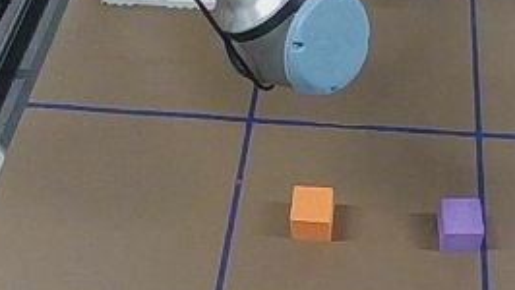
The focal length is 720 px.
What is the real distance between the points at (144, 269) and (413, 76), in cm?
57.7
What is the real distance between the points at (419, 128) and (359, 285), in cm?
31.2
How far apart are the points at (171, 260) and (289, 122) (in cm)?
31.2
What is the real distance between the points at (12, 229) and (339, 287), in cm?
52.3
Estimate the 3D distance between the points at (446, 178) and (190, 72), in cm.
50.4
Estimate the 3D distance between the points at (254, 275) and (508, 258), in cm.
38.8
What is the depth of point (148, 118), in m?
1.25
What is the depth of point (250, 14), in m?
0.74
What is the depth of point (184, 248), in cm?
110.9
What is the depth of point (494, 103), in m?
1.27
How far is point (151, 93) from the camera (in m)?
1.28
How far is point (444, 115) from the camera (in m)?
1.26
